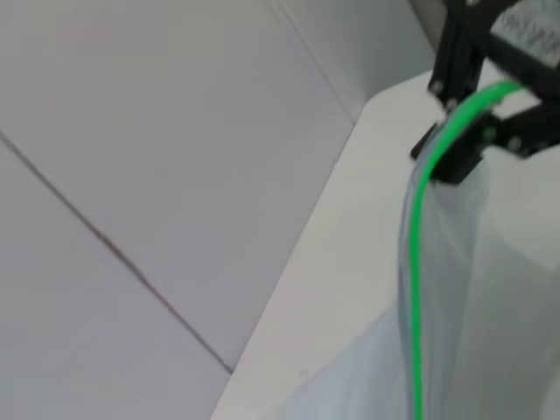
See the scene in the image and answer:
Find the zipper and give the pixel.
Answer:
[416,262]

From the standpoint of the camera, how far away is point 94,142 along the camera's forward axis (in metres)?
0.394

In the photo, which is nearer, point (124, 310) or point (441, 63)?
point (441, 63)

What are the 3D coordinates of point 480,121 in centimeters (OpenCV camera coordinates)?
(6.2, -2.7, 16.0)

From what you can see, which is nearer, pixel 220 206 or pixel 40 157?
pixel 40 157

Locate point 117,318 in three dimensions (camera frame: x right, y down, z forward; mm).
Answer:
(-111, 76, 381)

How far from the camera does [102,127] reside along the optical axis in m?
0.402

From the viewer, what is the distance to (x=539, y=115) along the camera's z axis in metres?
0.154

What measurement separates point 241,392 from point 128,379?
0.315 ft

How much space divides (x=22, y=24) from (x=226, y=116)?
7.69 inches

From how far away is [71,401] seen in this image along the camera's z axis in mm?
345

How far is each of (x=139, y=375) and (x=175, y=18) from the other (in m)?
0.308

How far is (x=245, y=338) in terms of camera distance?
1.560 feet

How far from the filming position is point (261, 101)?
55.9cm

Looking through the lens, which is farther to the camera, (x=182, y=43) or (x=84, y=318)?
(x=182, y=43)

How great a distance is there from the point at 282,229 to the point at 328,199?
78 mm

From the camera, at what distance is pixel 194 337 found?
432 mm

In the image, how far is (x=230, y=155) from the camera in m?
0.506
